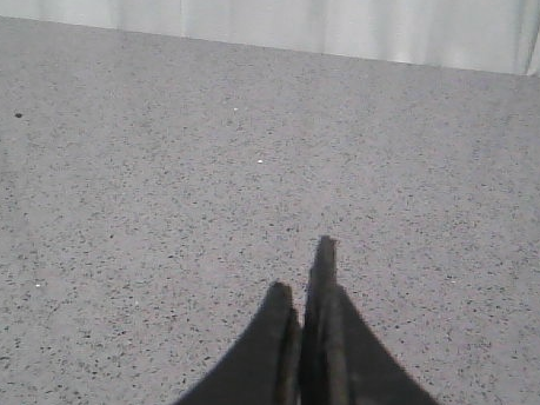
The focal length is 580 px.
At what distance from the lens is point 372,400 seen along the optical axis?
0.076m

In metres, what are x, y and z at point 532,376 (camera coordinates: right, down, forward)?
(0.154, 0.102, 0.333)

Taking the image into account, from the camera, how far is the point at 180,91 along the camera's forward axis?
626 millimetres

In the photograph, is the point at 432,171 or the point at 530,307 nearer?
the point at 530,307

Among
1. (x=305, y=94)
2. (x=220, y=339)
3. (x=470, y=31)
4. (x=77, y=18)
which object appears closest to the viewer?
(x=220, y=339)

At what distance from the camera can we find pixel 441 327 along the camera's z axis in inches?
14.20

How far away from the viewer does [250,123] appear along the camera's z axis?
57.7cm

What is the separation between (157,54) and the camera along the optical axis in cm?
70.4

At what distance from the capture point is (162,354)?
0.339 m

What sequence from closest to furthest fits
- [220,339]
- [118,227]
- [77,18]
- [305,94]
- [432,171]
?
[220,339] → [118,227] → [432,171] → [305,94] → [77,18]

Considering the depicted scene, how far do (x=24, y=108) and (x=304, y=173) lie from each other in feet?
0.928

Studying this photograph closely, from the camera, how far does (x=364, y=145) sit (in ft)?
1.805

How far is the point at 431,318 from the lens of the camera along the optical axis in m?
0.367

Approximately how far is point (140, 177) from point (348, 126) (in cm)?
21.5

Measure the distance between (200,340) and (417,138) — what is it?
322 mm

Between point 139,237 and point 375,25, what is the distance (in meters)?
0.441

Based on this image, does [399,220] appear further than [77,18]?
No

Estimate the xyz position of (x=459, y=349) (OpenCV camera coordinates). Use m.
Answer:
(0.116, 0.090, 0.348)

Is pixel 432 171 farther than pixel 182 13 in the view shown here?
No

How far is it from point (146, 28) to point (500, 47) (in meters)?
0.451

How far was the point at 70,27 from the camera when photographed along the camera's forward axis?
0.761 meters

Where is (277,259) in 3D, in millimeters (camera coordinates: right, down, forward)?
(5, 40, 410)

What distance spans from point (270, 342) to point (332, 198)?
38.3 centimetres
